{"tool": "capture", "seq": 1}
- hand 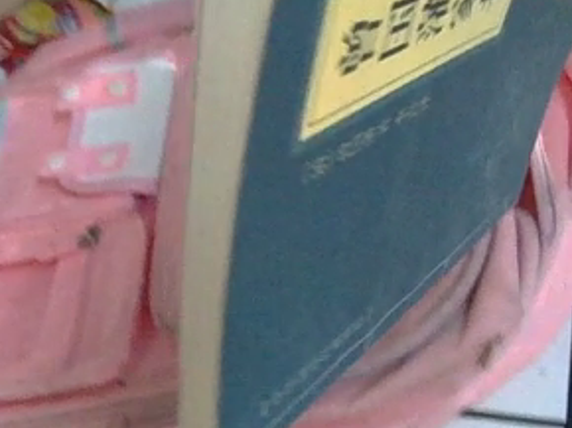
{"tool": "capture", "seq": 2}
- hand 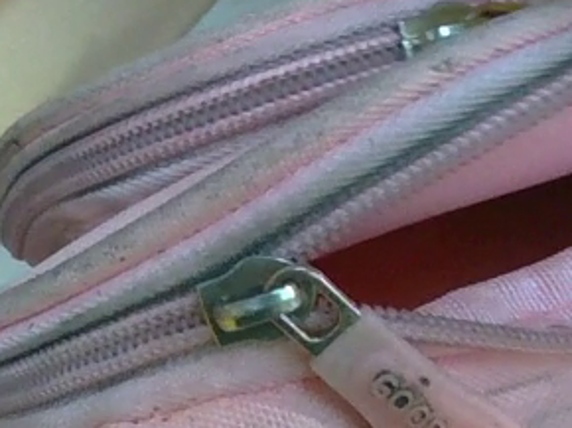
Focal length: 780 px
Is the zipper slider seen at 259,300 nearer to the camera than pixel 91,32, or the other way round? zipper slider seen at 259,300
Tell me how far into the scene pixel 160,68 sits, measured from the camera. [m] 0.105
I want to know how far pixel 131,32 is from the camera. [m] 0.572
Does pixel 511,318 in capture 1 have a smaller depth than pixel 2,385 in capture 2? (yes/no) no
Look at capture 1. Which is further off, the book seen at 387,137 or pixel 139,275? pixel 139,275
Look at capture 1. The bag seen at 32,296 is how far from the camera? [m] 0.426
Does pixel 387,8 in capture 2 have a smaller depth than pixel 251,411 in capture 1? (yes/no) yes
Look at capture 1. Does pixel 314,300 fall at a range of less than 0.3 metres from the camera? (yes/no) yes
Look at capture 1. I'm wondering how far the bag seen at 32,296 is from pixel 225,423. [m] 0.295
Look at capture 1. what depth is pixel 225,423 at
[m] 0.161
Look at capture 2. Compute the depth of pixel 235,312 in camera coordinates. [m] 0.089
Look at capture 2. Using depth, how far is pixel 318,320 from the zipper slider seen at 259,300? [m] 0.007
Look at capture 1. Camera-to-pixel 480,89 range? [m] 0.210
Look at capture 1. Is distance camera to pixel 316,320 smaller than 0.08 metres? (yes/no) no
